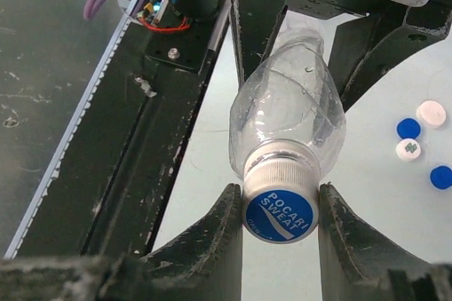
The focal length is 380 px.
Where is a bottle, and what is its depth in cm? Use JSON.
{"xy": [287, 132], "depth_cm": 16.7}
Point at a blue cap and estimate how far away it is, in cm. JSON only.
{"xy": [441, 175], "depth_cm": 50.6}
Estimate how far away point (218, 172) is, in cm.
45.6
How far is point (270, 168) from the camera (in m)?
0.145
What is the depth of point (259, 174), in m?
0.144
